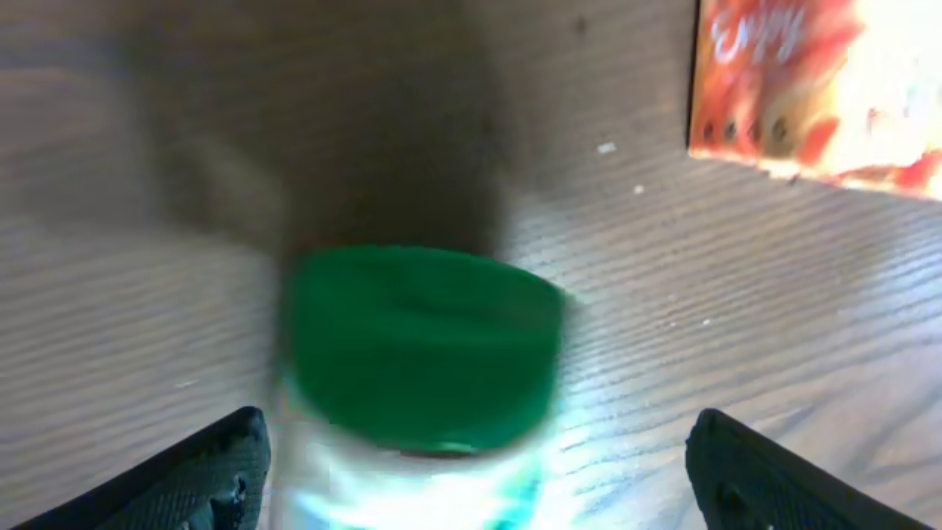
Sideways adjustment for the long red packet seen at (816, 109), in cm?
Right by 7.7cm.
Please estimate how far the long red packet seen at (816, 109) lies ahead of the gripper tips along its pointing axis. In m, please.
0.040m.
